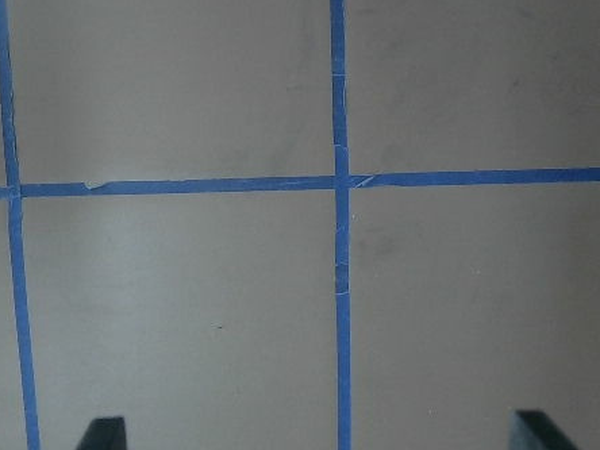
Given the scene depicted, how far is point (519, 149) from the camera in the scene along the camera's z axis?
45.6cm

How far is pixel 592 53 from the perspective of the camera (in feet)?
1.457

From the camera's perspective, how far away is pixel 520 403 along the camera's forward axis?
1.607 feet

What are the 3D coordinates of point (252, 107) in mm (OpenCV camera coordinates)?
(-35, -85, 450)

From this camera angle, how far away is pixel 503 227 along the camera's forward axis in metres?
0.466

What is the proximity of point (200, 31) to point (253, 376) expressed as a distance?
0.260 meters

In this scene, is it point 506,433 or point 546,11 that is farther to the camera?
point 506,433

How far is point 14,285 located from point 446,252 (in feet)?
1.075

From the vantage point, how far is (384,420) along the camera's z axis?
0.492 metres

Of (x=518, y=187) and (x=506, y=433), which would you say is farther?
(x=506, y=433)

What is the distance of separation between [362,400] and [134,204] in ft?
0.750

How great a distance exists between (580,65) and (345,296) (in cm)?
23.3

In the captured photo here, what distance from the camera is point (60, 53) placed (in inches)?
17.46

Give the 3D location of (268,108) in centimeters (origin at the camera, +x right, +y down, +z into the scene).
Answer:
(-2.3, -8.4, 45.0)

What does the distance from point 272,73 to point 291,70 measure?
0.014 metres

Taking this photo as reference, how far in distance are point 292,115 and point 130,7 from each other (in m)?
0.139

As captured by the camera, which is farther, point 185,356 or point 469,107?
point 185,356

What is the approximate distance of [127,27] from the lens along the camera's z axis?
17.33 inches

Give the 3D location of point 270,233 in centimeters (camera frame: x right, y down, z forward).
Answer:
(-2.2, 0.6, 46.6)

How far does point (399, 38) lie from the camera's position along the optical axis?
442 mm

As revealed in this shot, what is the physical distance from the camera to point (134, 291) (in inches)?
18.68
